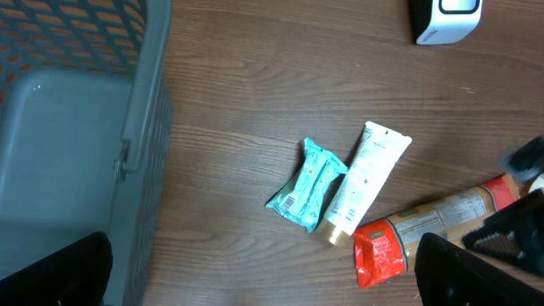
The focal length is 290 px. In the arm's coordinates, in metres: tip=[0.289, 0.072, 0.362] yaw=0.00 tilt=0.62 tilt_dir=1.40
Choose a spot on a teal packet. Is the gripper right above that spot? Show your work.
Teal packet: pixel (297, 201)
Where the gripper would land: (231, 201)
Error right in the picture ≈ 0.099 m
Error up in the picture ≈ 0.002 m
Picture right, in the arm's axes = (cos(yaw), sin(yaw)) = (cos(0.00), sin(0.00)) = (1.000, 0.000)
Picture up, in the arm's axes = (-sin(yaw), cos(yaw)) = (0.000, 1.000)
Move = error right × picture right + error up × picture up = 0.099 × (1.000, 0.000) + 0.002 × (0.000, 1.000) = (0.099, 0.002) m
New position = tip + move = (0.289, 0.072) + (0.099, 0.002) = (0.388, 0.074) m
Length of the move = √(0.099² + 0.002²) = 0.099 m
Lined up (within 0.02 m)? 0.099 ≥ 0.02, so no
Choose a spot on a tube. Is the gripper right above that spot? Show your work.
Tube: pixel (384, 144)
Where the gripper would land: (231, 201)
Error right in the picture ≈ 0.241 m
Error up in the picture ≈ 0.093 m
Picture right, in the arm's axes = (cos(yaw), sin(yaw)) = (cos(0.00), sin(0.00)) = (1.000, 0.000)
Picture up, in the arm's axes = (-sin(yaw), cos(yaw)) = (0.000, 1.000)
Move = error right × picture right + error up × picture up = 0.241 × (1.000, 0.000) + 0.093 × (0.000, 1.000) = (0.241, 0.093) m
New position = tip + move = (0.289, 0.072) + (0.241, 0.093) = (0.530, 0.165) m
Length of the move = √(0.241² + 0.093²) = 0.258 m
Lined up (within 0.02 m)? 0.258 ≥ 0.02, so no
